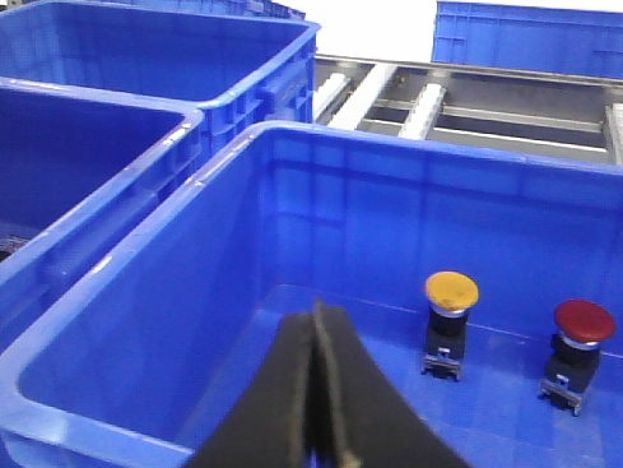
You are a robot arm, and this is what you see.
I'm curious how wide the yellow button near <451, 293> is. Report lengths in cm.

3.6 cm.

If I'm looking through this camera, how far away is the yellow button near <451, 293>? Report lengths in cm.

43.4 cm.

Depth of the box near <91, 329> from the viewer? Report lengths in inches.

11.7 in.

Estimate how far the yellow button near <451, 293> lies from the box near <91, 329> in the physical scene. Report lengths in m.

0.244 m.

